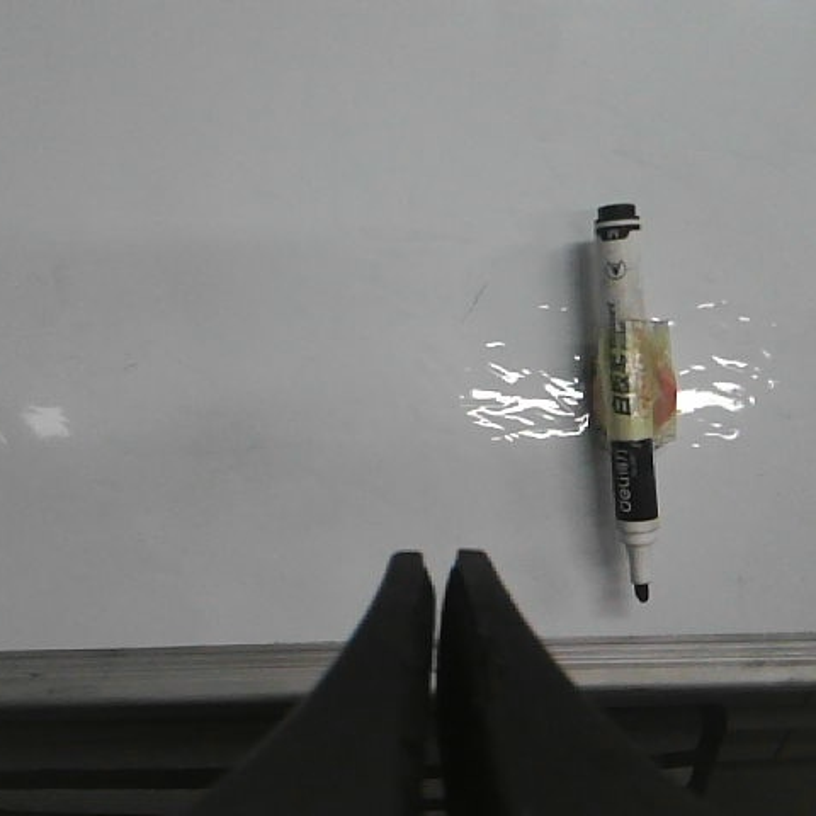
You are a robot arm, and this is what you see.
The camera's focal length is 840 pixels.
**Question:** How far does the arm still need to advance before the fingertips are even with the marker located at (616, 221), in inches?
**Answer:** 7.3 in

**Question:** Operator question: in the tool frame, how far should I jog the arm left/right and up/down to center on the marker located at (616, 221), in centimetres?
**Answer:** right 6.3 cm / up 2.1 cm

